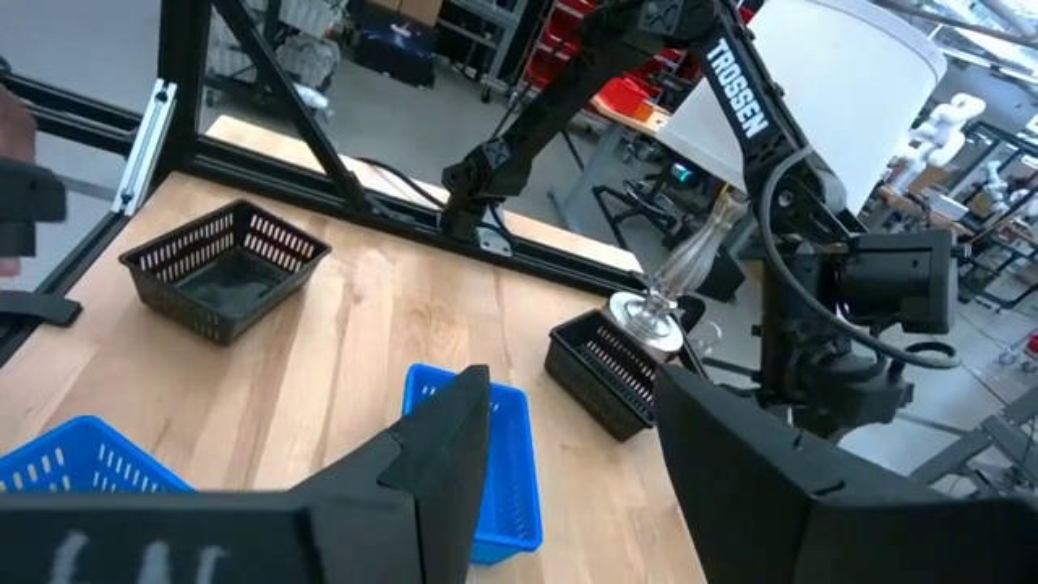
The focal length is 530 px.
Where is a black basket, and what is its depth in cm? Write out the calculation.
Pixel: (224, 266)
Edges: (160, 312), (276, 218)
Apparent span = √((276 − 160)² + (312 − 218)²) = 149 px
Physical span ≈ 15.2 cm
Depth = focal length × physical span ÷ apparent span = 530 × 15.2 ÷ 149 = 54.1 cm
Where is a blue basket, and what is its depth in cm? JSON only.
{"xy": [516, 508], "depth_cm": 42.1}
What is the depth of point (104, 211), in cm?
56.3
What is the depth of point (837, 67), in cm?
50.3
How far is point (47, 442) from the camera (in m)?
0.301
